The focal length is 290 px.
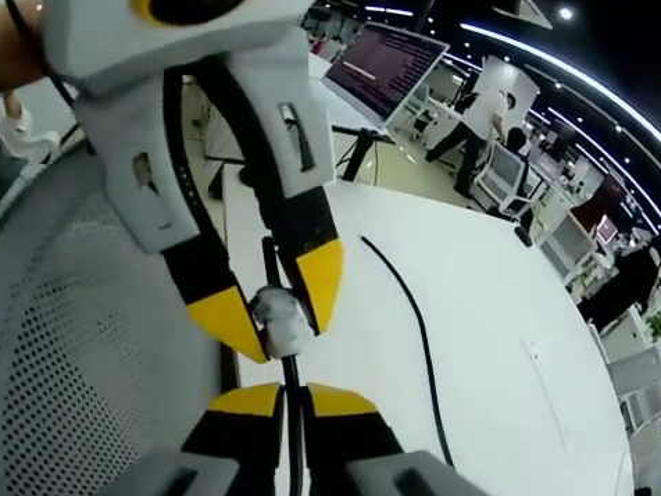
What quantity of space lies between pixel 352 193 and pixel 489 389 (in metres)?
0.48

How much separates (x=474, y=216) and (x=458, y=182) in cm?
291.3

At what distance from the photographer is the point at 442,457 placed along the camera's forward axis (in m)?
0.28

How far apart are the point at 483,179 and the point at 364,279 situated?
9.337 feet

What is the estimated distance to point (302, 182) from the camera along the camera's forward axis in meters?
0.10

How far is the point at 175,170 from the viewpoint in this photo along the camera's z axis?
0.08 meters

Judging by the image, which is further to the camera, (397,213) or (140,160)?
(397,213)

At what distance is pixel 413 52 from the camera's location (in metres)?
0.52

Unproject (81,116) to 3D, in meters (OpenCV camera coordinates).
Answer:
(-0.076, -0.043, 0.059)

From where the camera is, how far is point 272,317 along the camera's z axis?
4.57 inches

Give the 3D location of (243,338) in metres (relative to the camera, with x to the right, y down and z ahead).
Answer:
(-0.034, 0.036, 0.108)

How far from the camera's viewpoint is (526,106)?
4.11 m

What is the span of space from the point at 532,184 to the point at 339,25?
4380mm

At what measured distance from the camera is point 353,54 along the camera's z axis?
0.68 m

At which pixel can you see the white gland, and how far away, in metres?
(275, 311), 0.117 metres

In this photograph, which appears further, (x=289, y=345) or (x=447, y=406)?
(x=447, y=406)

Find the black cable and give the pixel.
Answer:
(289, 368)

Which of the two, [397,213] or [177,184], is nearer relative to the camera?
[177,184]

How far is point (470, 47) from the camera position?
4411mm
